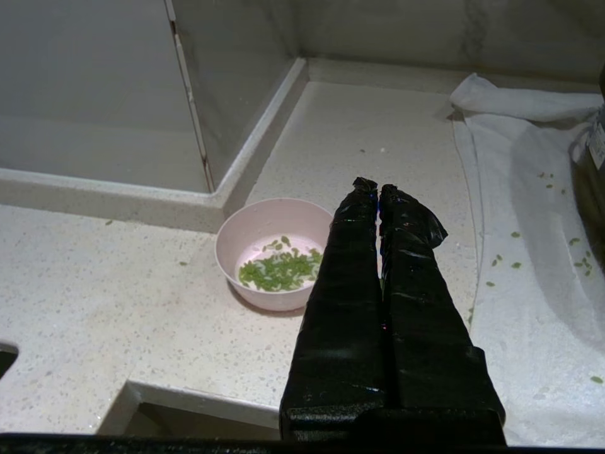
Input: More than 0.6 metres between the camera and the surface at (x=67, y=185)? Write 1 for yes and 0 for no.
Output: 0
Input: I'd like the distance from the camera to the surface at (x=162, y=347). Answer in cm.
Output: 36.1 centimetres
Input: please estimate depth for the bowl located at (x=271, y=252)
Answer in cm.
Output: 42.8 centimetres
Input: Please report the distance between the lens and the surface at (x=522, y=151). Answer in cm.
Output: 54.1 centimetres
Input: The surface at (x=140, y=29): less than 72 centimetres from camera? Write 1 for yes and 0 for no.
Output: 1
